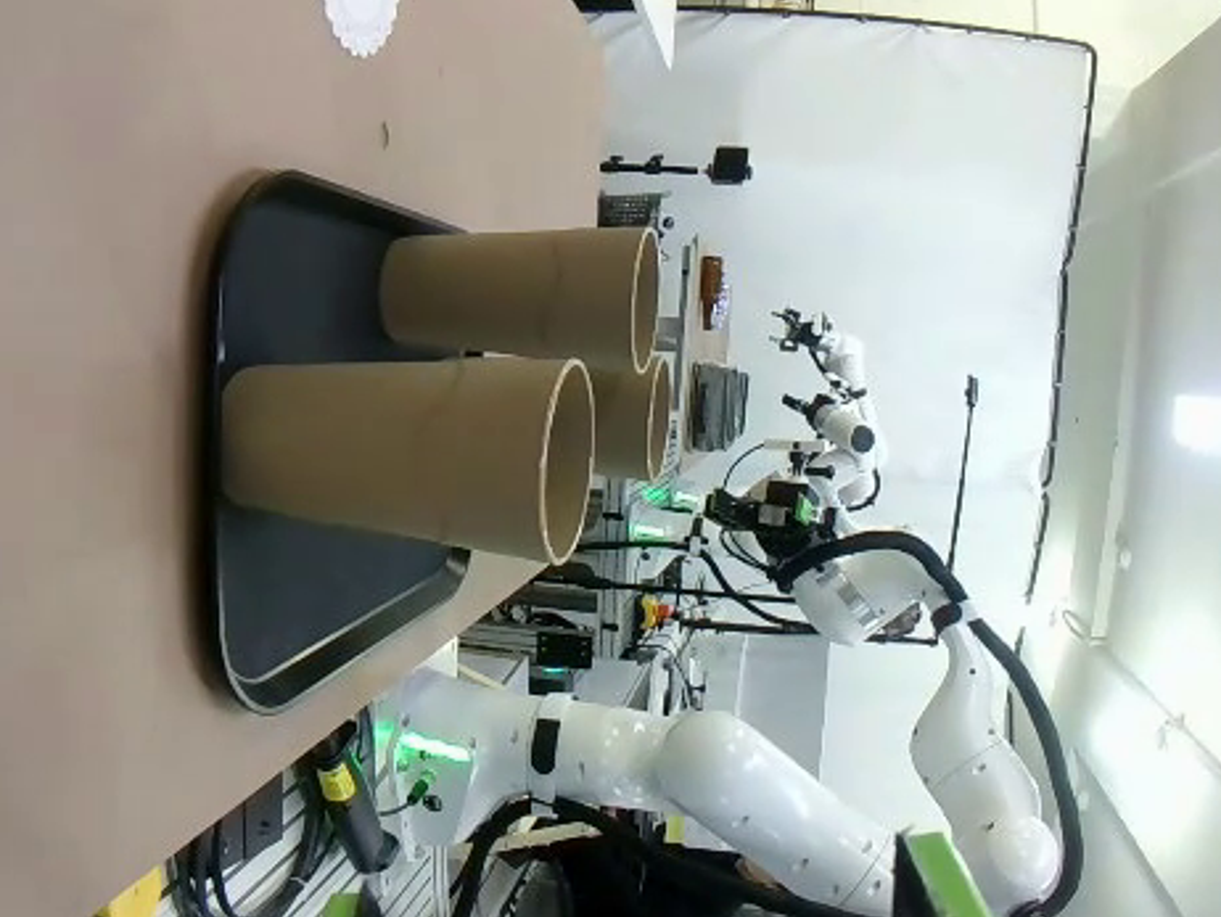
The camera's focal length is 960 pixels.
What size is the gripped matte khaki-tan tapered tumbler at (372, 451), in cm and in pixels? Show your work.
Actual span ~ 16.7 cm
Edge pixels: (223, 445), (590, 462)
Span in pixels = sqrt((590 - 223)**2 + (462 - 445)**2) = 367 px
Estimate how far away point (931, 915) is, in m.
0.108
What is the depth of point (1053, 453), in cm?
358.8
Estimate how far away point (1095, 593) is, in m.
3.976
